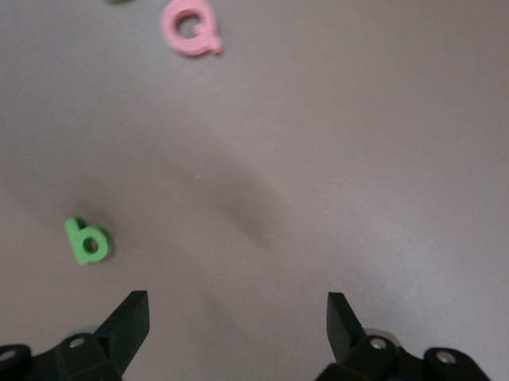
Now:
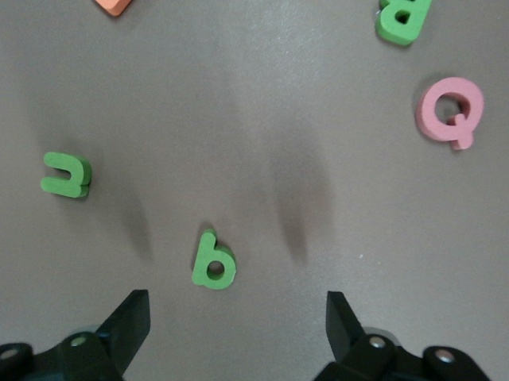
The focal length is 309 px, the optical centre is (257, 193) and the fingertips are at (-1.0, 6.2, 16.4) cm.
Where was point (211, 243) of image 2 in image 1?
[75, 226]
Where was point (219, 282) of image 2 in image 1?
[97, 253]
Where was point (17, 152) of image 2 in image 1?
out of view
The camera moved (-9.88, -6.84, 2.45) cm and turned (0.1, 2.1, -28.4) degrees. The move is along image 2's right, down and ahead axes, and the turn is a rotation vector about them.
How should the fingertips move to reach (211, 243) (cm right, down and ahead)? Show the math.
Same point in image 1: (75, 226)
Lens distortion: small
Without the rotation = (75, 226) rotated by (-0.1, -2.1, 28.4) degrees = (66, 132)
Shift in x = 66 - 211 = -145 px
Pixels from centre = 66 - 257 = -191 px
Depth = (focal length · move right - pixels from centre · move ahead) / shift = (309 · (-9.88) - (-191) · 2.45) / (-145) = (-3052.92 - (-467.95)) / (-145) = -2584.97 / (-145) = 17.8 cm
Right of the camera = (x - centre x) · depth / focal length = (211 - 257) · 17.8 / 309 = -2.6 cm
Down from the camera = (y - centre y) · depth / focal length = (243 - 193) · 17.8 / 309 = 2.9 cm
Offset = (right, down, depth) - fingertips = (-2.6, 2.9, 17.8) - (-1.0, 6.2, 16.4) = (-1.6, -3.3, 1.4) cm
Is that point where the fingertips would close? no
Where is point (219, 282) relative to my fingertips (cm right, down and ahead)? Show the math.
Same point in image 1: (97, 253)
Lens distortion: small
Without the rotation = (97, 253) rotated by (-0.1, -2.1, 28.4) degrees = (73, 167)
Shift in x = 73 - 219 = -146 px
Pixels from centre = 73 - 257 = -184 px
Depth = (focal length · move right - pixels from centre · move ahead) / shift = (309 · (-9.88) - (-184) · 2.45) / (-146) = (-3052.92 - (-450.8)) / (-146) = -2602.12 / (-146) = 17.8 cm
Right of the camera = (x - centre x) · depth / focal length = (219 - 257) · 17.8 / 309 = -2.2 cm
Down from the camera = (y - centre y) · depth / focal length = (282 - 193) · 17.8 / 309 = 5.1 cm
Offset = (right, down, depth) - fingertips = (-2.2, 5.1, 17.8) - (-1.0, 6.2, 16.4) = (-1.2, -1.1, 1.4) cm
Is that point where the fingertips would close? maybe
